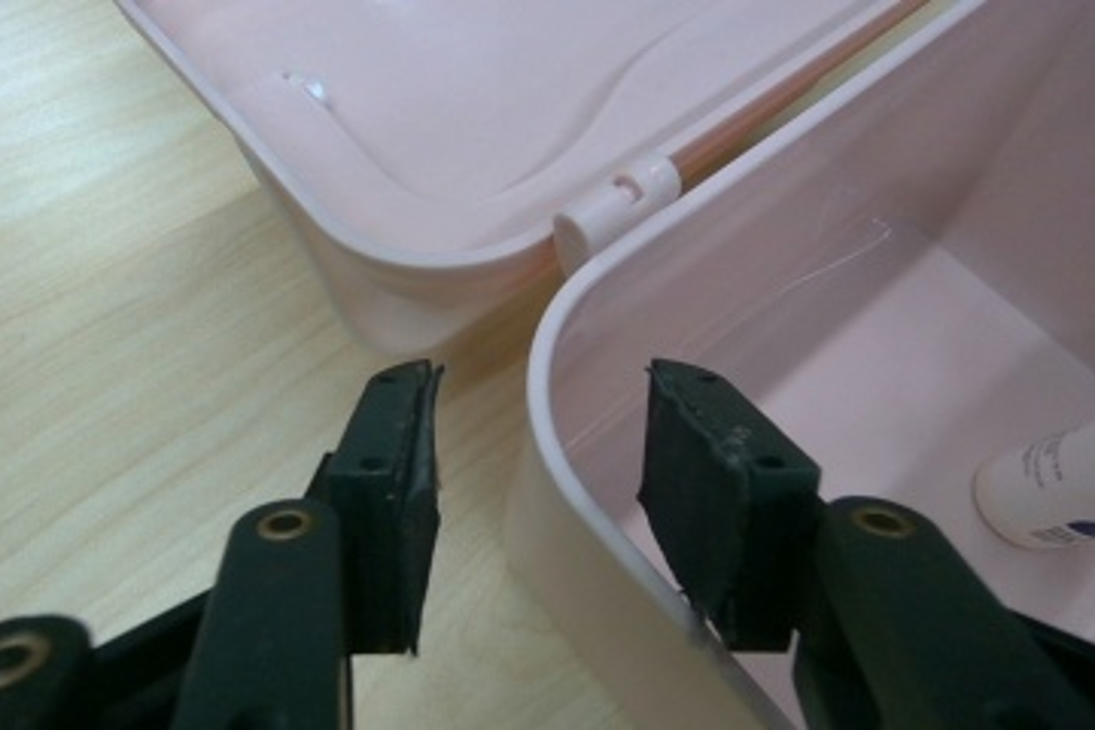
Query: right or left: to end up in the horizontal centre of the frame, which way does the small white bottle move?
a. right
b. left
Result: b.
Query: Versus the hinge, is the small white bottle further right or further left in the image?
a. left
b. right
Result: b.
Query: compared to the small white bottle, is the hinge farther from or closer to the camera?
a. closer
b. farther
Result: a.
Query: With respect to the image's vertical axis, is the small white bottle displaced down or up from the hinge?
a. down
b. up
Result: a.
